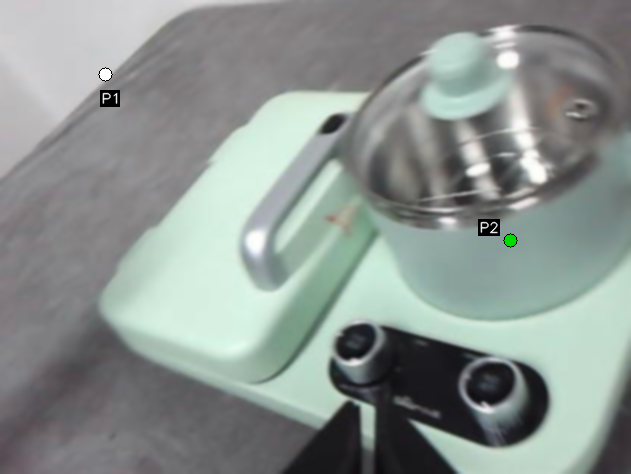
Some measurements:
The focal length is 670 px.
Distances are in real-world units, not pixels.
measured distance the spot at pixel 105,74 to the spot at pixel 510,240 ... 124.2 centimeters.
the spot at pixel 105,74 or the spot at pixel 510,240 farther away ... The spot at pixel 105,74.
